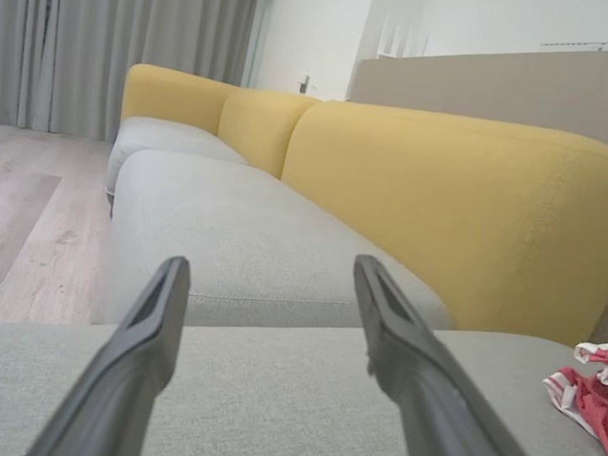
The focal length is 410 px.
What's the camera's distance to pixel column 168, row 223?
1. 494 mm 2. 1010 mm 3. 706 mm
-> 3
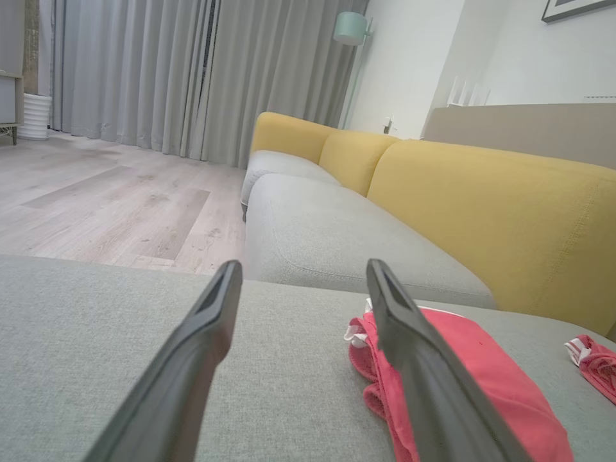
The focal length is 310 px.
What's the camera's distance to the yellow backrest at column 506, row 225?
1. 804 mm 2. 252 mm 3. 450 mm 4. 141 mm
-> 1
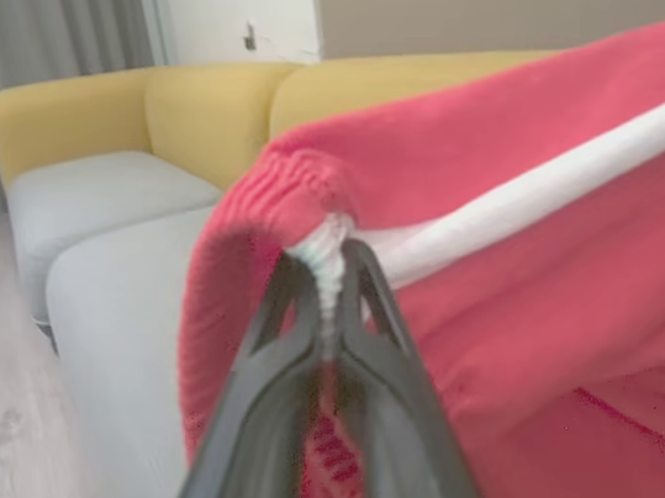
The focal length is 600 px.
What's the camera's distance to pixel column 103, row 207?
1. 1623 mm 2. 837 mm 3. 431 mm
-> 1
